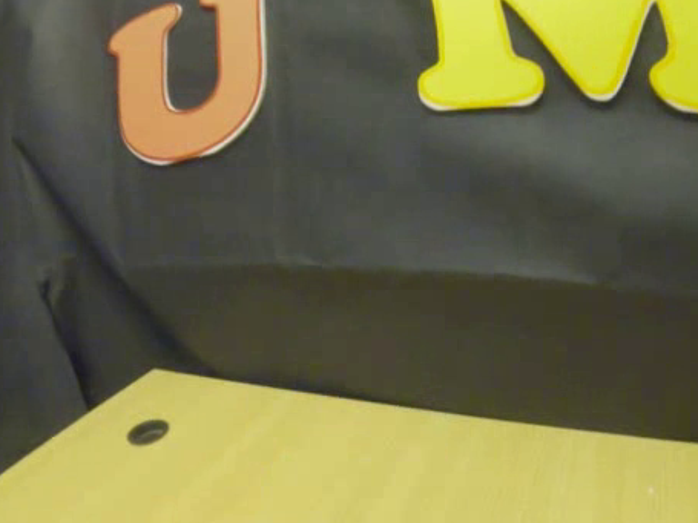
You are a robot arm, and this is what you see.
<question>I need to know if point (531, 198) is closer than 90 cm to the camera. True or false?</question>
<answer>true</answer>
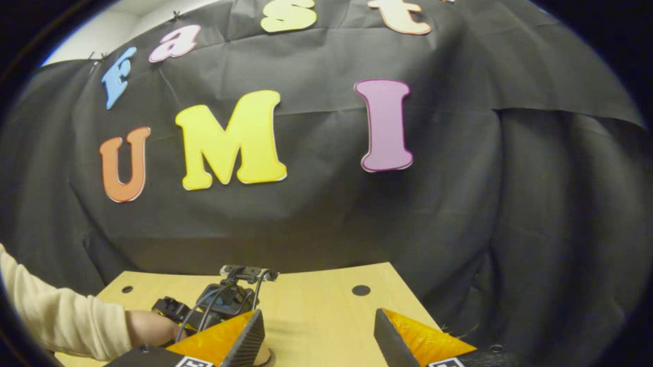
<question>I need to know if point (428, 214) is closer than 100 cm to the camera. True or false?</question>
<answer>true</answer>
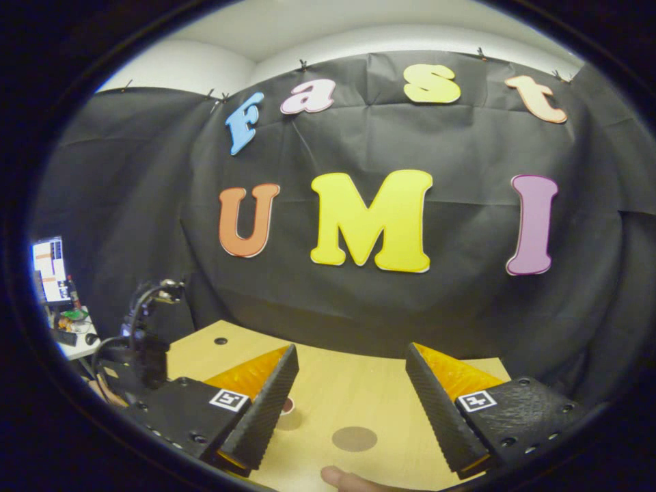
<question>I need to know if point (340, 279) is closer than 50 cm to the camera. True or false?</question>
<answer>false</answer>
